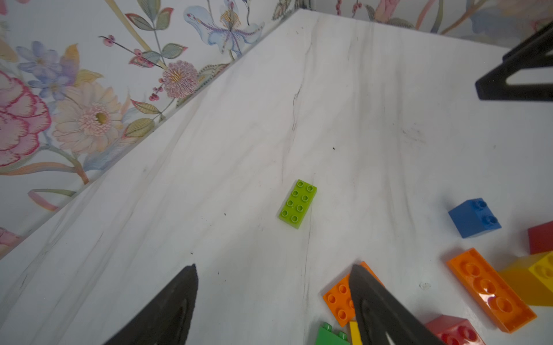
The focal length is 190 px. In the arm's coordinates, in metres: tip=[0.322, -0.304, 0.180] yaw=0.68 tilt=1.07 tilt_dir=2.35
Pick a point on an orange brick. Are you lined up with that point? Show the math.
Orange brick: pixel (500, 302)
Spot straight below the gripper: (298, 294)
Offset right in the picture ~ 0.197 m
Offset up in the picture ~ -0.009 m
Picture right, in the arm's axes = (cos(yaw), sin(yaw)) = (cos(0.68), sin(0.68)) = (0.778, 0.629)
Picture up, in the arm's axes = (-sin(yaw), cos(yaw)) = (-0.629, 0.778)
Move = offset right * picture right + offset up * picture up = 0.197 * (0.778, 0.629) + (-0.009) * (-0.629, 0.778) = (0.159, 0.117) m
New position = tip + move = (0.322, -0.304) + (0.159, 0.117) = (0.481, -0.187) m
Length of the move = sqrt(0.159**2 + 0.117**2) = 0.197 m
Lined up (within 0.02 m)? 0.197 >= 0.02, so no
